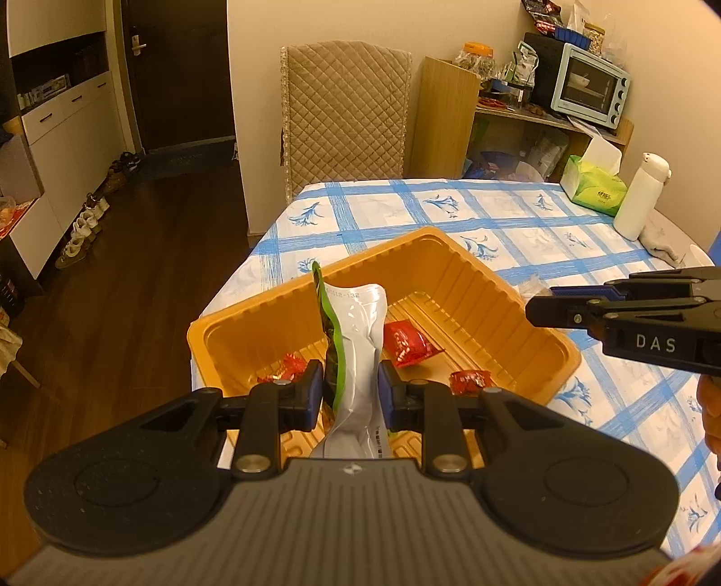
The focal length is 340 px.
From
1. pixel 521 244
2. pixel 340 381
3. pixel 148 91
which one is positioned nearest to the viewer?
pixel 340 381

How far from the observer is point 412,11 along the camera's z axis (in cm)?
92.0

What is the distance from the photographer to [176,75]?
2082mm

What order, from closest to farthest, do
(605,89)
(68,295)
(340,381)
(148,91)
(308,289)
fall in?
(340,381) < (308,289) < (605,89) < (68,295) < (148,91)

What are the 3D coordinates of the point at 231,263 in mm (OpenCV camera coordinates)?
(-558, -104, 1489)

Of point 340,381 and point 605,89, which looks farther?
point 605,89

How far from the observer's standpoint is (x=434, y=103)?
109.0cm

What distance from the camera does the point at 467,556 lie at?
3.6cm

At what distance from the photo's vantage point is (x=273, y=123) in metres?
1.175

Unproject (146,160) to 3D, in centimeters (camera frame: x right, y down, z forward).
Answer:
(-175.9, -106.7, 234.3)

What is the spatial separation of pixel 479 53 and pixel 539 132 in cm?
52.5

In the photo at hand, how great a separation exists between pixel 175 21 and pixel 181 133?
3.391 ft

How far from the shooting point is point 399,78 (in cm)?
96.3

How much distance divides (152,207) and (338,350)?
7.201 feet

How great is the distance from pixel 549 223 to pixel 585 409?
355 millimetres

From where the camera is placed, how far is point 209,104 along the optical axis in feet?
7.607

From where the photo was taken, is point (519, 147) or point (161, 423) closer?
point (161, 423)

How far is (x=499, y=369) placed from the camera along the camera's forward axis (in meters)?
0.307

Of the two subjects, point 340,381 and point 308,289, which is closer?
point 340,381

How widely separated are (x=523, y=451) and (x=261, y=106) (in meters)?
1.333

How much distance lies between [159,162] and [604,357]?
2.955 meters

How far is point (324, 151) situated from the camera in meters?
1.079

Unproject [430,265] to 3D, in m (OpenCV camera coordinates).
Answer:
(0.085, -0.021, 0.359)
